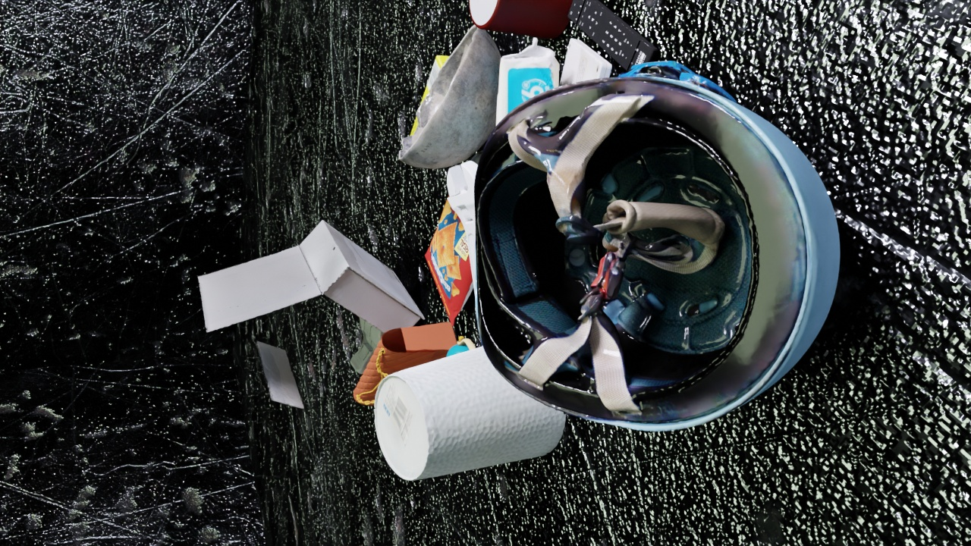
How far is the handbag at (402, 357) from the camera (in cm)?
100.4
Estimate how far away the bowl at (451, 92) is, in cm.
80.9
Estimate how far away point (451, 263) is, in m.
0.89
